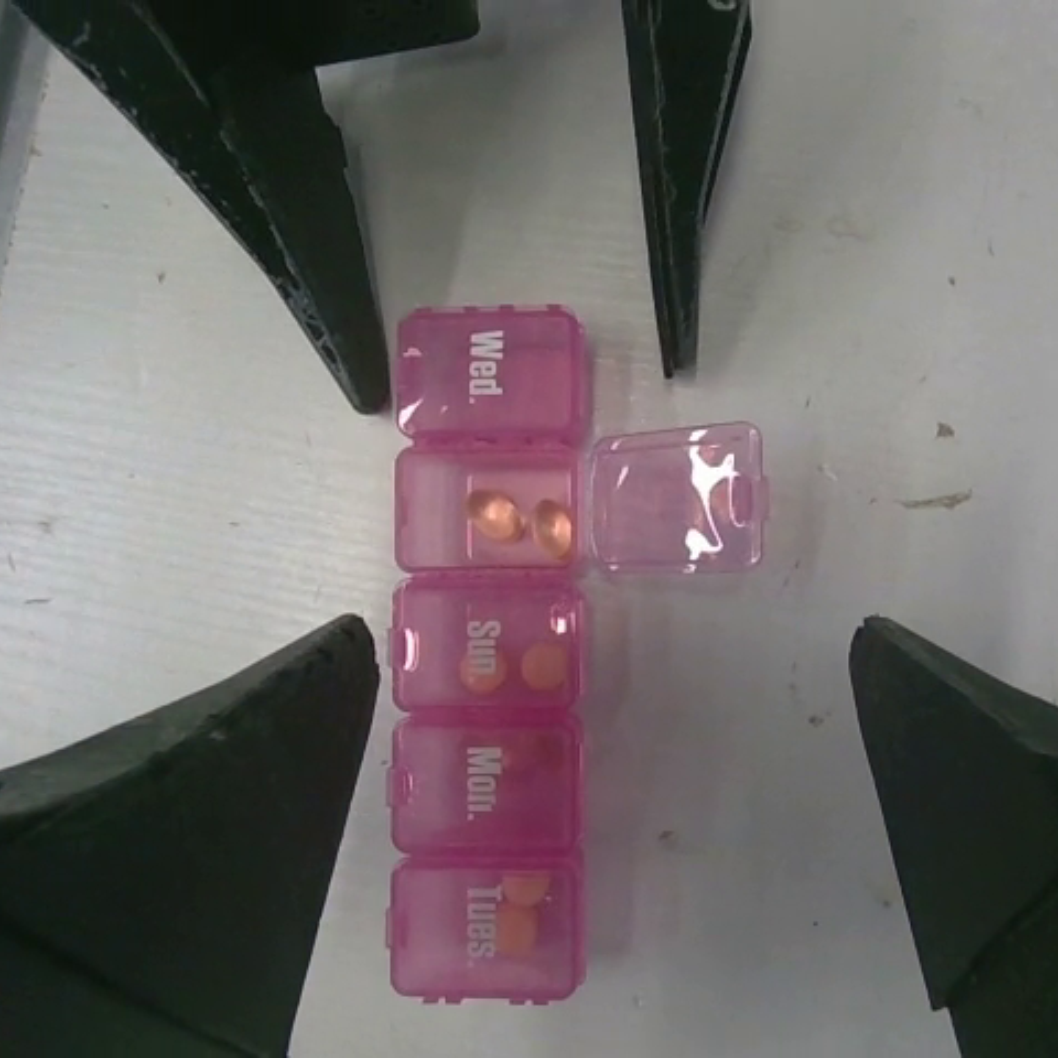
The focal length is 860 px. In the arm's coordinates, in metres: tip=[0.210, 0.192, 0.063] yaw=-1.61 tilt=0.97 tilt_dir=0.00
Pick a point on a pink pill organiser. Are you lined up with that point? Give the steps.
Pink pill organiser: at (490, 638)
Going straight down, the gripper lands at: (626, 630)
Offset right in the image ≈ -0.027 m
Offset up in the image ≈ -0.001 m
Image right, in the arm's axes = (cos(yaw), sin(yaw)) = (cos(-1.61), sin(-1.61)) = (-0.039, -0.999)
Image up, in the arm's axes = (-sin(yaw), cos(yaw)) = (0.999, -0.039)
Move = offset right × image right + offset up × image up = -0.027 × (-0.039, -0.999) + (-0.001) × (0.999, -0.039) = (0.000, 0.027) m
New position = tip + move = (0.210, 0.192) + (0.000, 0.027) = (0.210, 0.219) m
Length of the move = √(0.000² + 0.027²) = 0.027 m
Lined up (within 0.02 m)? 0.027 ≥ 0.02, so no
